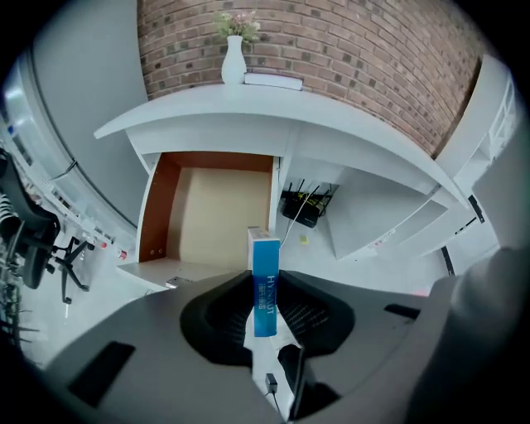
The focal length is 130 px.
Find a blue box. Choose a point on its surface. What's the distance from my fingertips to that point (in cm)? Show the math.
Where the fingertips would meet: at (274, 269), depth ≈ 11.0 cm
Blue box: at (266, 257), depth ≈ 9.4 cm
Forward = object depth - fingertip depth = 9.4 - 11.0 = -1.6 cm
Right of the fingertips ≈ -0.7 cm
Down from the fingertips ≈ -1.8 cm
Straight-line distance = √(forward² + right² + down²) = √((-1.6)² + (-0.7)² + (-1.8)²) = 2.5 cm
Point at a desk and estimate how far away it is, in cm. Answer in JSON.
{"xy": [272, 112], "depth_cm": 11.2}
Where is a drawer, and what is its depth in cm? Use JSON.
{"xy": [157, 218], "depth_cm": 28.4}
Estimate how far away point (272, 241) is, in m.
0.095
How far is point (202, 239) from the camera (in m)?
0.335
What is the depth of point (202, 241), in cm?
33.4
